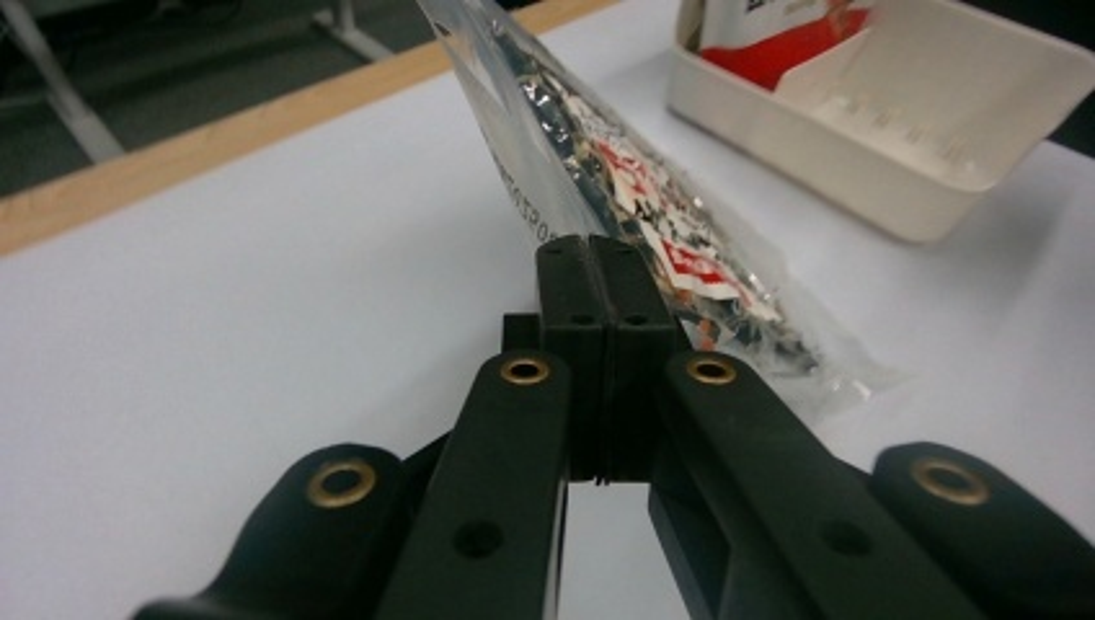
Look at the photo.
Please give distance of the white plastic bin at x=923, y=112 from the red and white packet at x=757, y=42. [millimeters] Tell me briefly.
My estimate is 150 millimeters.

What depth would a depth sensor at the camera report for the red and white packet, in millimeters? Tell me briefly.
Maybe 375 millimeters.

